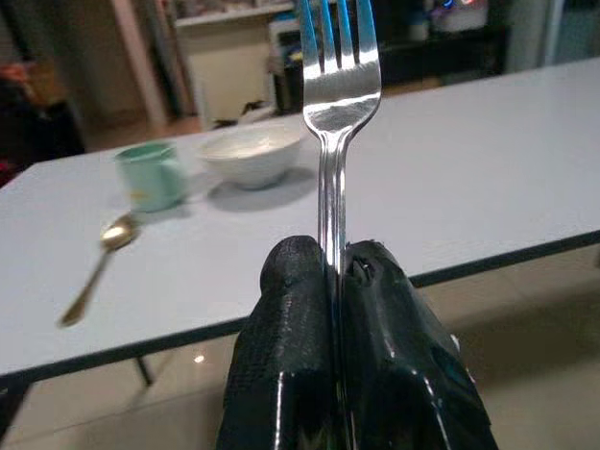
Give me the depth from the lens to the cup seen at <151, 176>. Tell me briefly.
Somewhere near 19.9 inches.
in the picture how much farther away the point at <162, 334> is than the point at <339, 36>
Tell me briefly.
The gap is 7.2 inches.
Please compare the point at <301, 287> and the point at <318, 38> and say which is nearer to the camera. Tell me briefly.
It's the point at <301, 287>.
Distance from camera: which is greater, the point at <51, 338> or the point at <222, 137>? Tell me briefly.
The point at <222, 137> is further.
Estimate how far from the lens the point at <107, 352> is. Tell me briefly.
12.0 inches.
